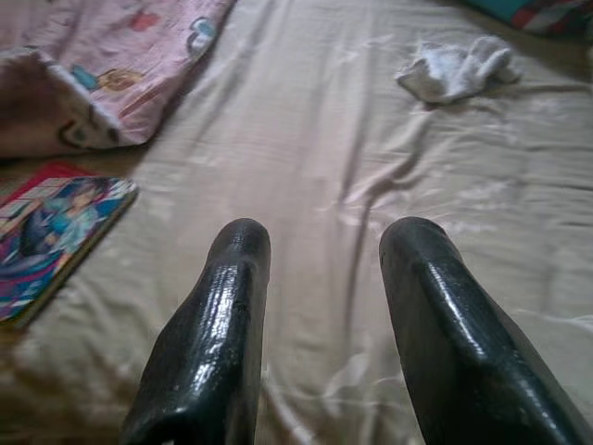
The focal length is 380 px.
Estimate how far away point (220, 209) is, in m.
0.47
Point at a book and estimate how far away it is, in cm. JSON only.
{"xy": [54, 218], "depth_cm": 45.9}
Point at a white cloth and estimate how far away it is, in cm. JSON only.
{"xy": [447, 73], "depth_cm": 60.5}
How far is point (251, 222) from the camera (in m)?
0.10
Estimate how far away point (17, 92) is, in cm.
50.7
